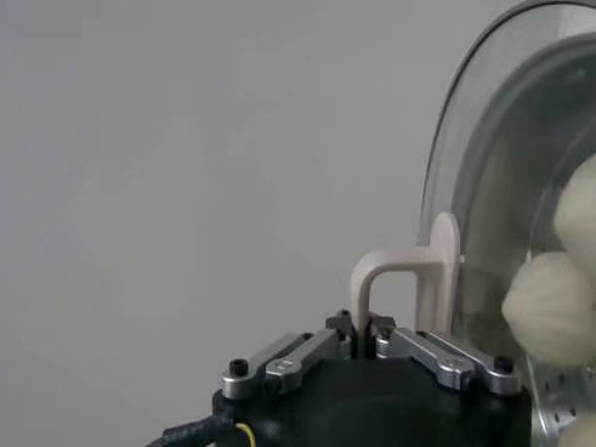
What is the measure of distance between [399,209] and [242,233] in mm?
212

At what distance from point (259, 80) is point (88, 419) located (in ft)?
1.73

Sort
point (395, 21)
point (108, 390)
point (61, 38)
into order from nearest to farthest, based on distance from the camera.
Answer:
point (395, 21) < point (61, 38) < point (108, 390)

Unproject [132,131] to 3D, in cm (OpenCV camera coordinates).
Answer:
(-21.2, -11.9, 54.0)

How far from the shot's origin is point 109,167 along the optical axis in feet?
1.80

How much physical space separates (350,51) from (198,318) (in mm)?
406

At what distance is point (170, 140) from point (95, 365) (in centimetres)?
32.9

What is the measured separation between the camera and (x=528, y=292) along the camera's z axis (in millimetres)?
248

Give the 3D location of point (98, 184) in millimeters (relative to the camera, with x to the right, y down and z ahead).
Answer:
(-261, -52, 552)

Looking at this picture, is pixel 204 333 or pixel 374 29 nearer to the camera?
pixel 374 29

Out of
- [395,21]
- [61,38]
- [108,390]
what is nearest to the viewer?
[395,21]

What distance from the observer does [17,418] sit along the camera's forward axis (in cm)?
59.7

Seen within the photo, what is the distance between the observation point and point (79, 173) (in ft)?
1.81

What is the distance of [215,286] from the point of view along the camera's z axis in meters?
0.55

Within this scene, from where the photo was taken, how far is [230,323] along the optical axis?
1.812 feet

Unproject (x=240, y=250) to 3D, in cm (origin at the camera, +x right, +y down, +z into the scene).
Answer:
(-7.5, 3.7, 54.2)

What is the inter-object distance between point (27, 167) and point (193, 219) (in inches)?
8.94

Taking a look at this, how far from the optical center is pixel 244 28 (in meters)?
0.51

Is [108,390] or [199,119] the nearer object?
[199,119]

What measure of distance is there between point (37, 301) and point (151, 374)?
0.18 m

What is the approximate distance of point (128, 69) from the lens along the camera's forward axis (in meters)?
0.53

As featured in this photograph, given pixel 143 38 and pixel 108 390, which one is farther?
pixel 108 390

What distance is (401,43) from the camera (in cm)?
49.9
